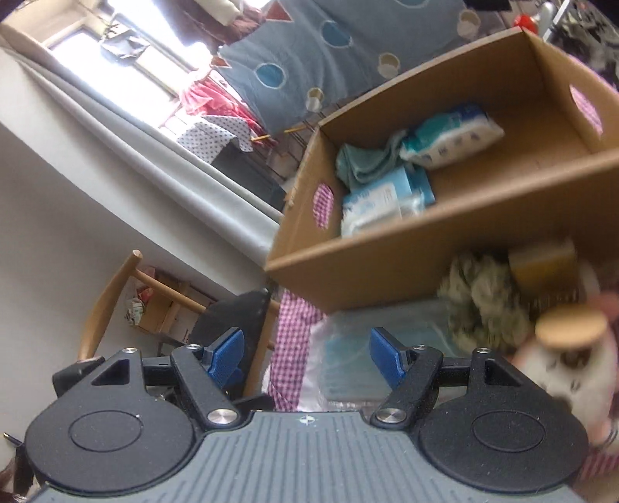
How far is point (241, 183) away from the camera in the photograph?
1500mm

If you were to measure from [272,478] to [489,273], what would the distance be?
0.183m

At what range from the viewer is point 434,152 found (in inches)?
11.95

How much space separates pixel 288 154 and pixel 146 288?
4.403 feet

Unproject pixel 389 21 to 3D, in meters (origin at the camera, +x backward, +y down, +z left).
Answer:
(-1.092, -1.294, -0.435)

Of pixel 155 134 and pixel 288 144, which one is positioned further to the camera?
pixel 288 144

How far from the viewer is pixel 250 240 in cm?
122.0

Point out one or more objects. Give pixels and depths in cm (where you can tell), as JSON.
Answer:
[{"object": "yellow sponge-like block", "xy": [542, 263]}, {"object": "blue-and-white packet", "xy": [383, 197], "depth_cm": 34.7}, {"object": "cork lid", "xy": [569, 329]}]

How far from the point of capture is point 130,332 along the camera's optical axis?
1.298 m

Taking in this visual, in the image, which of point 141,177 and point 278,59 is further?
point 278,59

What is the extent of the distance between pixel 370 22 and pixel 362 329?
5.354ft

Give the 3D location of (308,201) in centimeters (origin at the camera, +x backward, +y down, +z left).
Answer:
(-37.4, -8.2, -0.1)

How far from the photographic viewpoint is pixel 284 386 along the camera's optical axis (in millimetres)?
326

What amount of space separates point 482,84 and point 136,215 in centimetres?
119.5

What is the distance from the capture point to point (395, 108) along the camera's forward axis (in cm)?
34.6

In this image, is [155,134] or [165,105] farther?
[165,105]

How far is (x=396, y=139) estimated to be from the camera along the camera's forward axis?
1.171ft

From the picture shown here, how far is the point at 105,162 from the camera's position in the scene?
927mm
